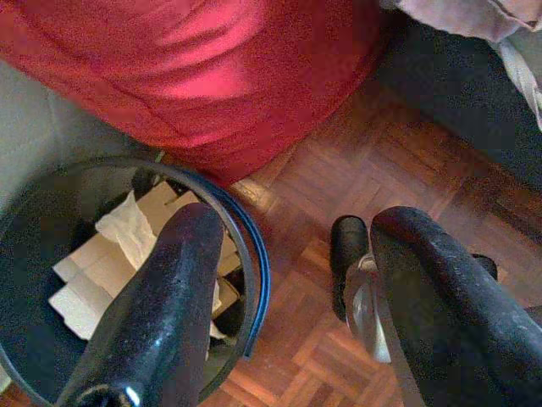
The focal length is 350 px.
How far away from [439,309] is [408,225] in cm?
2.5

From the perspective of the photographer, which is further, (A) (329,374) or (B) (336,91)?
(A) (329,374)

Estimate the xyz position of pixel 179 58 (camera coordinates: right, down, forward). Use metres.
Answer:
(-0.071, -0.114, 0.266)

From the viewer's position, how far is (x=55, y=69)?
266 millimetres

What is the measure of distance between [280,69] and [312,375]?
1.834 feet

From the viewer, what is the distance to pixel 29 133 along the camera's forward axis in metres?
0.35

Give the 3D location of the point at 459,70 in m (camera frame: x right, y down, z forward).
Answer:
(0.241, -0.168, 0.425)

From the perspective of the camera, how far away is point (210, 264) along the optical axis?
0.08m

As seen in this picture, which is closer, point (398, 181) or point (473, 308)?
point (473, 308)

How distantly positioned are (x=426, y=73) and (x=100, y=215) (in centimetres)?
52.5

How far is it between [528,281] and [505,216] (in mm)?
129

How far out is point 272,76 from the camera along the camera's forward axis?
0.36 m

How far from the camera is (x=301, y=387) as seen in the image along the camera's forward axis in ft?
2.14

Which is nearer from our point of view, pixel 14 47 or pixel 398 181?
pixel 14 47

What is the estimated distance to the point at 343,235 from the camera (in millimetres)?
620

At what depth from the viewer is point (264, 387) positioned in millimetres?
656

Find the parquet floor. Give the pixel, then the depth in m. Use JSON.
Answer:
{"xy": [338, 170], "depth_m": 0.645}

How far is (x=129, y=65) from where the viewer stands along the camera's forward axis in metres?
0.26

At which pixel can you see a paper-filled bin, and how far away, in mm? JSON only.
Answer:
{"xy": [52, 253], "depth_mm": 471}
